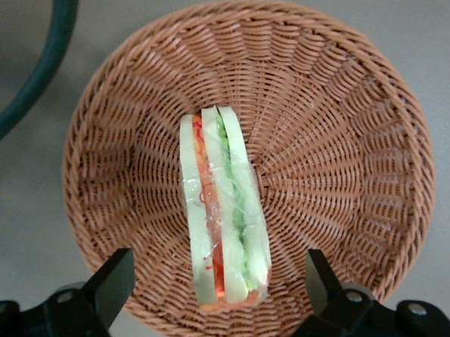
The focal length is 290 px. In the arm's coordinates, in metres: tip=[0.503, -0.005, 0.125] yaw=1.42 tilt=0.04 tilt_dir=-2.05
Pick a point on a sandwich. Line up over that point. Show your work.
Sandwich: pixel (224, 212)
Spot straight below the gripper: (225, 241)
Offset right in the picture ≈ -0.002 m
Offset up in the picture ≈ 0.014 m
Picture right, in the arm's axes = (cos(yaw), sin(yaw)) = (cos(1.42), sin(1.42)) = (0.150, 0.989)
Picture up, in the arm's axes = (-sin(yaw), cos(yaw)) = (-0.989, 0.150)
Move = offset right × picture right + offset up × picture up = -0.002 × (0.150, 0.989) + 0.014 × (-0.989, 0.150) = (-0.014, 0.000) m
Target = tip + move = (0.503, -0.005) + (-0.014, 0.000) = (0.489, -0.005) m
Distance to move = √((-0.014)² + 0.000²) = 0.014 m
Already lined up (within 0.02 m)? 0.014 < 0.02, so yes
